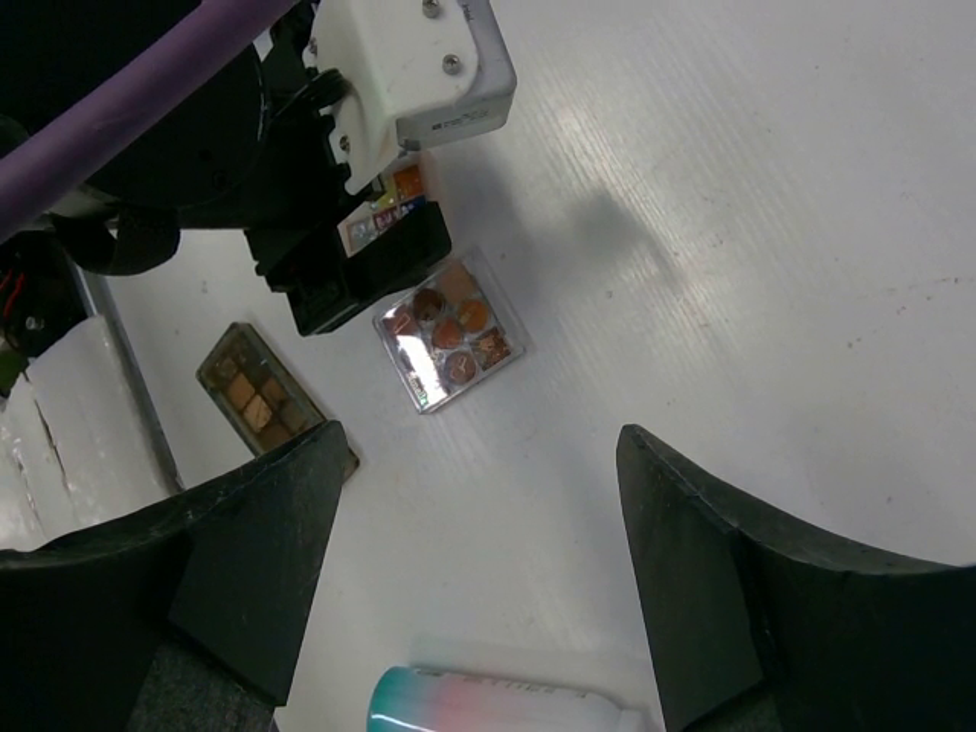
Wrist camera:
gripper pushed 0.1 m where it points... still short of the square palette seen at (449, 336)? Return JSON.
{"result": true}
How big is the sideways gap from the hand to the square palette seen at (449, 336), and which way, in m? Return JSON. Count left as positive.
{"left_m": 0.025}
